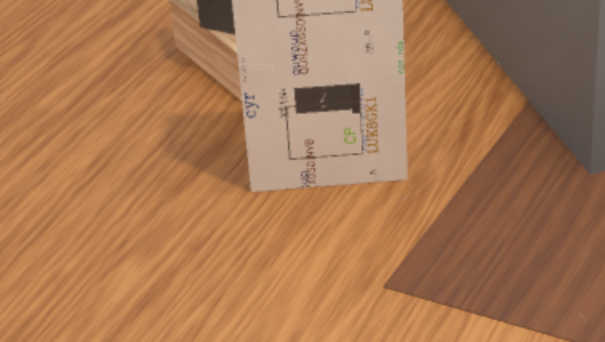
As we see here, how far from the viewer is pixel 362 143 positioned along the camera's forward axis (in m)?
1.014

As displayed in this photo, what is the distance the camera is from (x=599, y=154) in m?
1.017

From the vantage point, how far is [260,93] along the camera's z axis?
0.990 meters

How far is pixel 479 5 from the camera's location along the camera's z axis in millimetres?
1158

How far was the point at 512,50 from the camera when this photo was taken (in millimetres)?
1111
